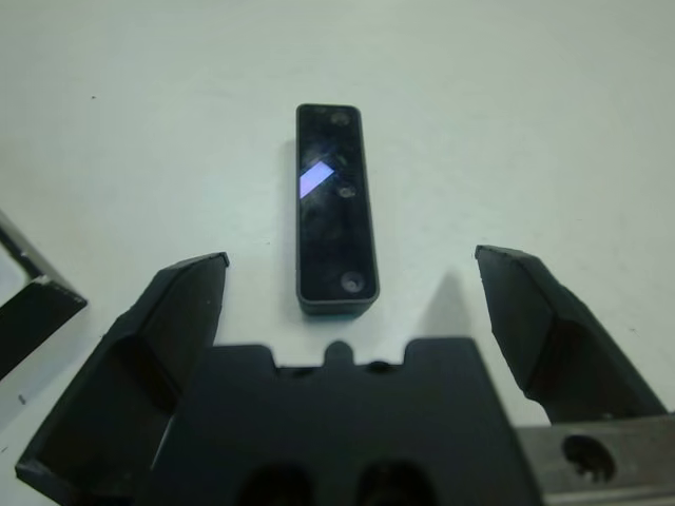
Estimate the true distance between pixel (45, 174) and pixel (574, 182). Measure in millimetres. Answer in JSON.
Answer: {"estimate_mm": 248}
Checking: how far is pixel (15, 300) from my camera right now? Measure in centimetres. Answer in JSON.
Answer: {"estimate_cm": 8.4}
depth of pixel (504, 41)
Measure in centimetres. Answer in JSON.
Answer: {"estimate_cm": 21.3}
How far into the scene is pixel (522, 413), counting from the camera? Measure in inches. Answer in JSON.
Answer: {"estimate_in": 4.4}
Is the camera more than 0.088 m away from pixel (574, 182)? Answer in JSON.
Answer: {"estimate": true}
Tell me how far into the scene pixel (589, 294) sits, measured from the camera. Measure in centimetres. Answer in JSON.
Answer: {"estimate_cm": 13.6}
